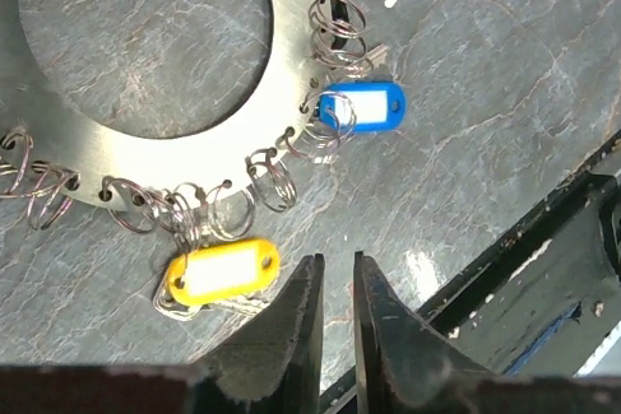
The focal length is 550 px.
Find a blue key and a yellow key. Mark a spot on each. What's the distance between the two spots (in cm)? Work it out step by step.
Blue key: at (375, 97), depth ≈ 24.6 cm
Yellow key: at (222, 271), depth ≈ 21.8 cm
Gap across the image ≈ 9.7 cm
Depth gap = 24.6 − 21.8 = 2.8 cm
Straight-line distance = √(gap across the image² + depth gap²) = √(9.7² + 2.8²) = 10.1 cm
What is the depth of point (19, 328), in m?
0.18
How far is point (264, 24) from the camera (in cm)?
21.7
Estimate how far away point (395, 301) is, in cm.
10.8
